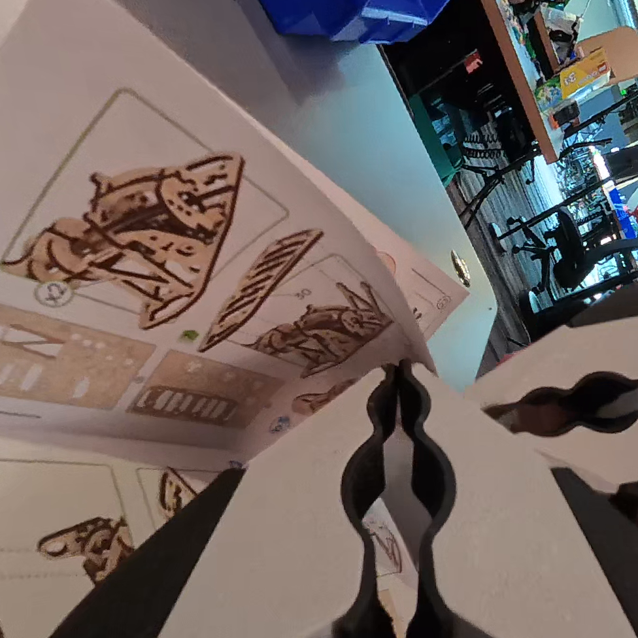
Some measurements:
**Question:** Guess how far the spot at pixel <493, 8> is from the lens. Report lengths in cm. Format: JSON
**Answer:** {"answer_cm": 138.1}

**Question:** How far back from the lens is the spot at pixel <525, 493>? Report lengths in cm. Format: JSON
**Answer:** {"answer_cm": 8.2}

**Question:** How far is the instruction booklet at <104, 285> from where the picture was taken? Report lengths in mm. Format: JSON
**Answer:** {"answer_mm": 112}

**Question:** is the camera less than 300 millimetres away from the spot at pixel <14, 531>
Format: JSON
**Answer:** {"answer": true}

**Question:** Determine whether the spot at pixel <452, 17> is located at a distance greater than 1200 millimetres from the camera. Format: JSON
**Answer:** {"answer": true}

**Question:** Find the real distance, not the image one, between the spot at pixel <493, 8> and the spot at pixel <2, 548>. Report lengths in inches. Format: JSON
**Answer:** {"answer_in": 61.6}

